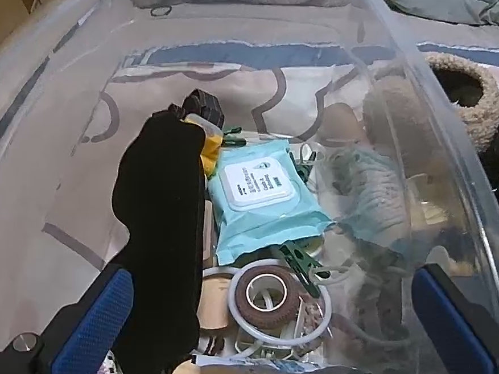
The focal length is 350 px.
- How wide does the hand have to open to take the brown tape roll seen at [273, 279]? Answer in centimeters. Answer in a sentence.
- The brown tape roll seen at [273, 279] measures 4.7 cm across.
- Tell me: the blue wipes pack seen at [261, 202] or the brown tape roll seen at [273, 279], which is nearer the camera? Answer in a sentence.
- Checking the blue wipes pack seen at [261, 202] against the brown tape roll seen at [273, 279], the one with less depth is the brown tape roll.
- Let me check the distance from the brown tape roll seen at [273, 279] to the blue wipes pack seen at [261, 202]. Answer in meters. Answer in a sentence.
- The real-world distance between the brown tape roll seen at [273, 279] and the blue wipes pack seen at [261, 202] is approximately 0.082 m.
